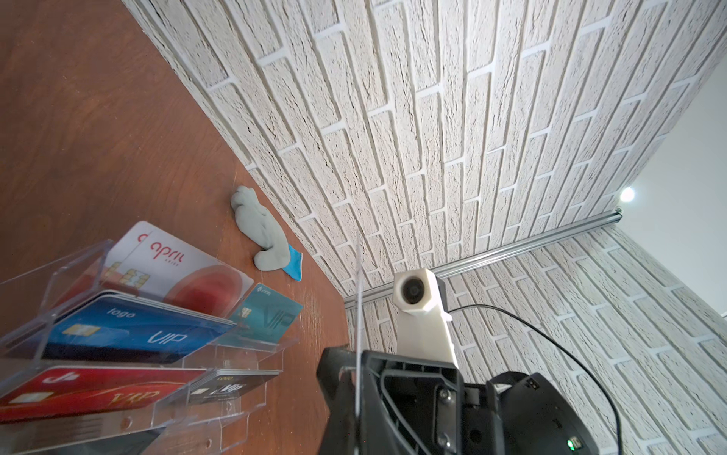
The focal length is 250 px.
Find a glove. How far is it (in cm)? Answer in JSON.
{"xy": [263, 236], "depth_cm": 45.1}
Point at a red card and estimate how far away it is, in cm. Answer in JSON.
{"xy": [90, 393], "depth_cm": 13.4}
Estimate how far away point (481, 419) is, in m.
0.153
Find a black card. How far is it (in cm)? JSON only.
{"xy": [232, 386], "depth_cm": 22.1}
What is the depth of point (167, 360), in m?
0.180
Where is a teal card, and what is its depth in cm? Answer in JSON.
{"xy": [267, 315], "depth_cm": 24.1}
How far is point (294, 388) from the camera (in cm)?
43.0
